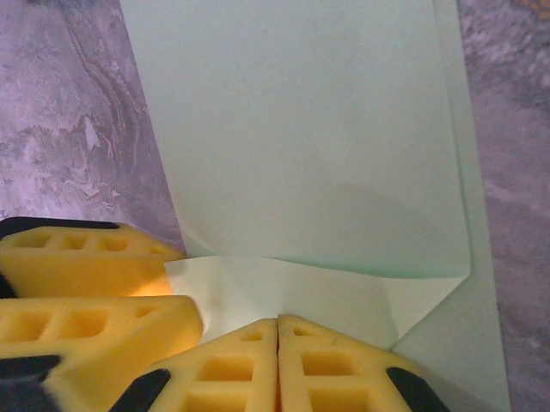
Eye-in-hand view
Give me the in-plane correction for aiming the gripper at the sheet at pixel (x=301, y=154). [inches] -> 0.2 in to the right, 2.0 in up
